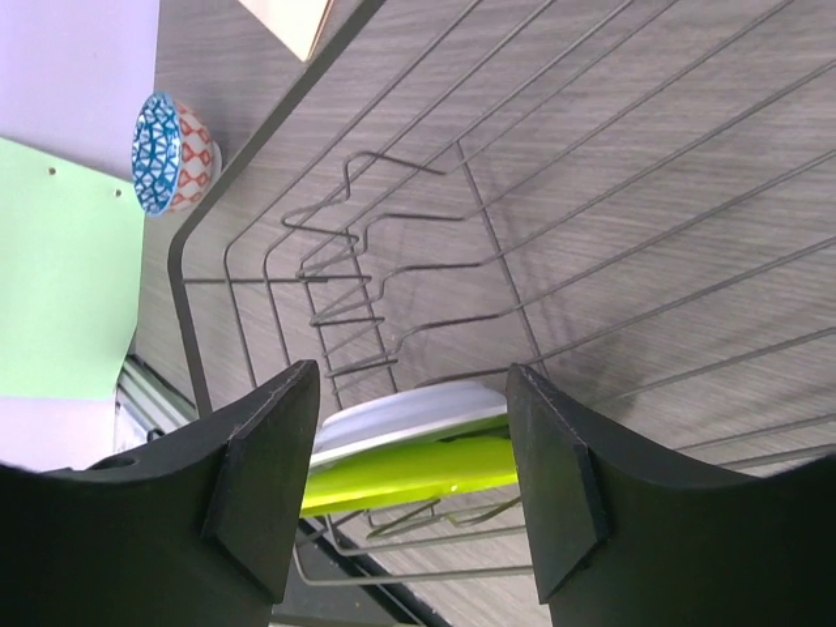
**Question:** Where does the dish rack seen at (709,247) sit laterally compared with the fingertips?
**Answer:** Right by 0.14 meters.

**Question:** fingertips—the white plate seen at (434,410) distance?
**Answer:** Roughly 0.06 meters.

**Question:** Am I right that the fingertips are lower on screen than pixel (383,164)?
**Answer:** Yes.

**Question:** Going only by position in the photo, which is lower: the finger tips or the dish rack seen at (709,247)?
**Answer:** The finger tips.

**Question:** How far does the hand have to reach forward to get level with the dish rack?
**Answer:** Roughly 0.09 meters.

